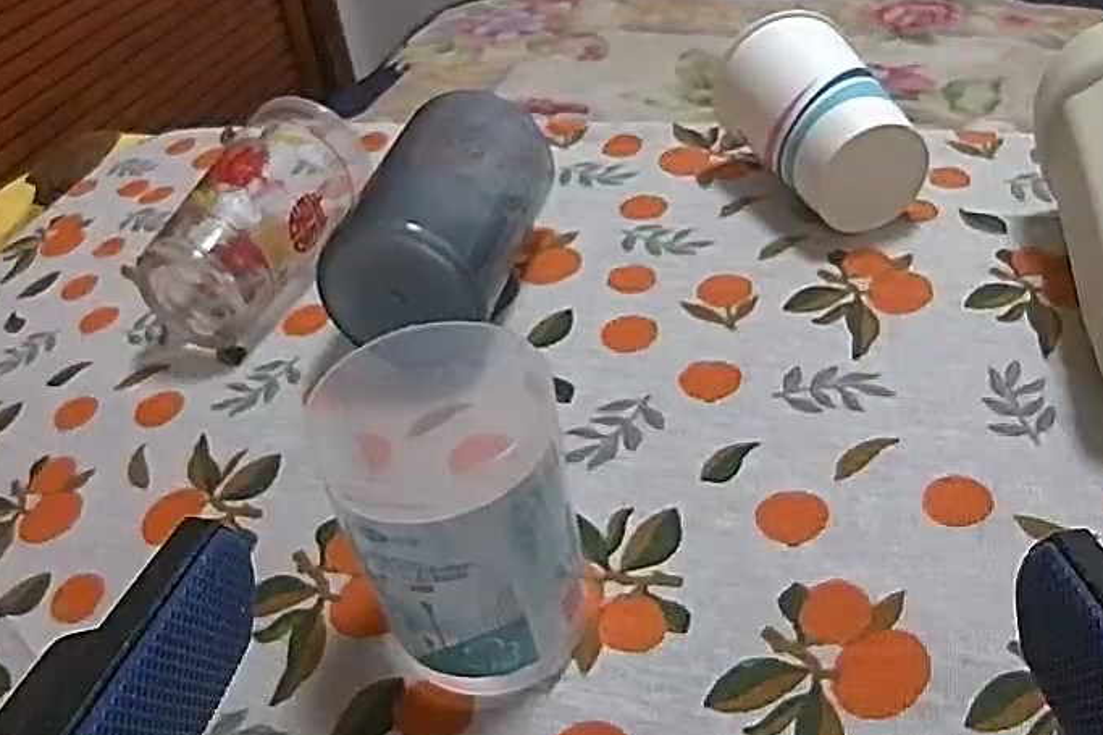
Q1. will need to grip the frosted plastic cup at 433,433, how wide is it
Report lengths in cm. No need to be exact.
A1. 5 cm

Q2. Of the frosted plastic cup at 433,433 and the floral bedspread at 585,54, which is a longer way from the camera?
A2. the floral bedspread

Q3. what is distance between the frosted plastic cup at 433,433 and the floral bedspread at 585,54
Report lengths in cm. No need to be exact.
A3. 113 cm

